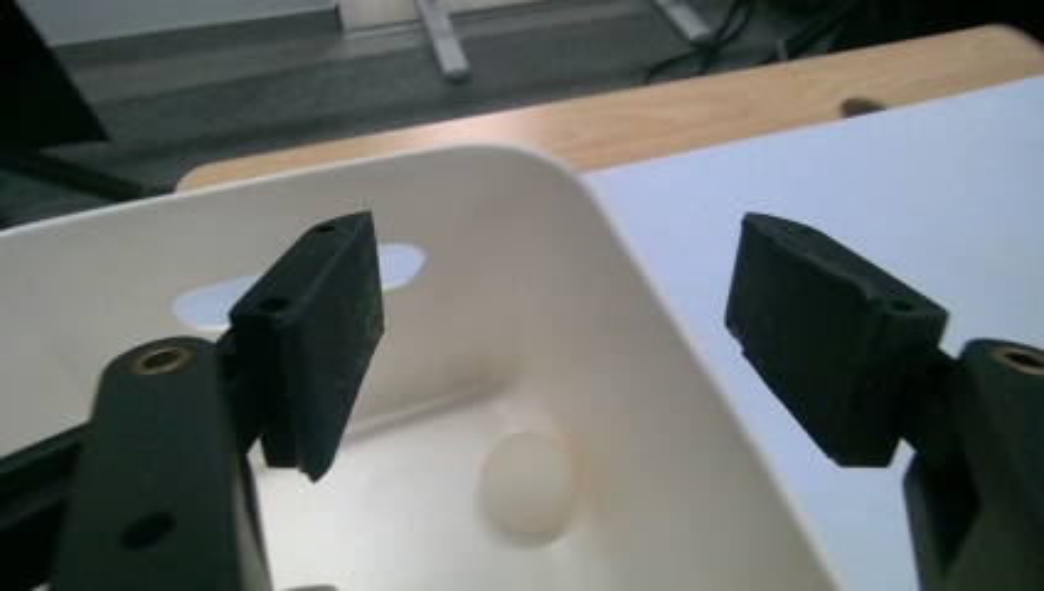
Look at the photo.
[INFO] the smooth cream ball aperture needed: 43 millimetres.
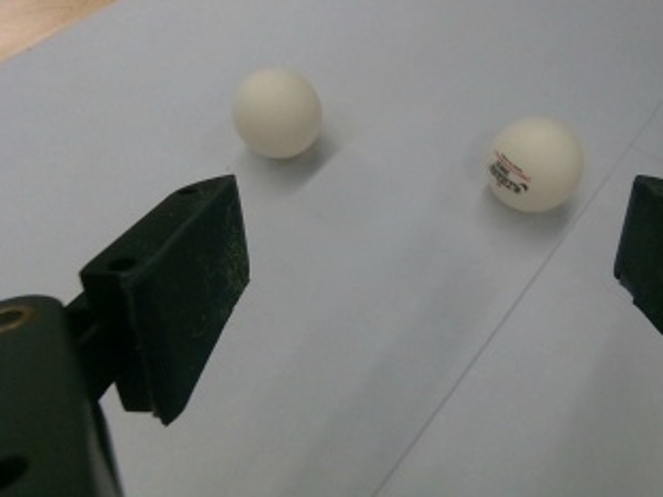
[INFO] the white ball seen at column 276, row 103 aperture needed: 38 millimetres.
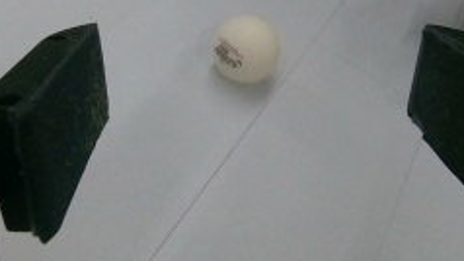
[INFO] the ping-pong ball aperture needed: 37 millimetres.
